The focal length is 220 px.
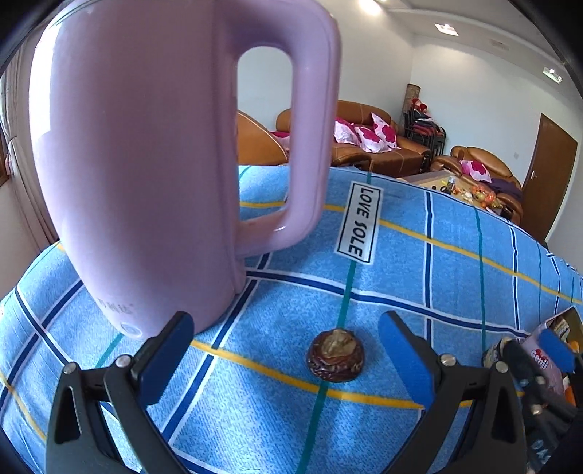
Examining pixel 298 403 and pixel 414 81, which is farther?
pixel 414 81

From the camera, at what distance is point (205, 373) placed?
0.124 metres

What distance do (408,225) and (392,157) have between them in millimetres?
2290

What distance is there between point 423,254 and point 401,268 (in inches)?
1.32

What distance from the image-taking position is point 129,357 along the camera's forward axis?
63 mm

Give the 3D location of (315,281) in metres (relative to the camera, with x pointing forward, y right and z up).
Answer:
(0.177, 0.024, -0.025)

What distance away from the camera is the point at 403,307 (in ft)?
0.520

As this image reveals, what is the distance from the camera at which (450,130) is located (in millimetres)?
2652

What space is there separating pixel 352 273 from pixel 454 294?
0.109m

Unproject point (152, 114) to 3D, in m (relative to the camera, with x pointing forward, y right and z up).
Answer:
(0.064, -0.051, 0.052)

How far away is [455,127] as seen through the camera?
2.542m

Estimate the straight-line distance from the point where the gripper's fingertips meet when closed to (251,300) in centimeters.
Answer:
5.1

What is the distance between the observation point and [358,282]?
174 mm

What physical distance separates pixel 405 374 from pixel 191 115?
144 mm

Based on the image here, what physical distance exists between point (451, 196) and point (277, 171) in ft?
0.748

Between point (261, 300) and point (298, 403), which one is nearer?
point (298, 403)

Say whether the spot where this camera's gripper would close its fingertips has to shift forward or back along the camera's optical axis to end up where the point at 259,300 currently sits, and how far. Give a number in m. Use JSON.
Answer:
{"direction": "forward", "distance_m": 0.044}

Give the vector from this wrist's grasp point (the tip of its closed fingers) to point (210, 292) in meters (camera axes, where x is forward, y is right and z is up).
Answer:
(0.012, -0.050, 0.006)

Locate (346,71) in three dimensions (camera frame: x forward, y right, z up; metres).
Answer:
(2.095, 0.781, 2.273)

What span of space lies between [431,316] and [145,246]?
20.9 cm

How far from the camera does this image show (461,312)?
0.154 m

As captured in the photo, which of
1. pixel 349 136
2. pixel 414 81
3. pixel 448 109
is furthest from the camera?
pixel 414 81

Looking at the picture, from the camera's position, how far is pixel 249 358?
0.443ft

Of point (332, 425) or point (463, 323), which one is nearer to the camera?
point (332, 425)

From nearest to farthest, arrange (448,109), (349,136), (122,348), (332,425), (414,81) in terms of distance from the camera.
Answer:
(332,425), (122,348), (349,136), (448,109), (414,81)

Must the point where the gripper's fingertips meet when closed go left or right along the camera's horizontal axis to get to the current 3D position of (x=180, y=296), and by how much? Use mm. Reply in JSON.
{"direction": "left", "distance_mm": 63}

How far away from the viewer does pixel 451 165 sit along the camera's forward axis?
2.283 m
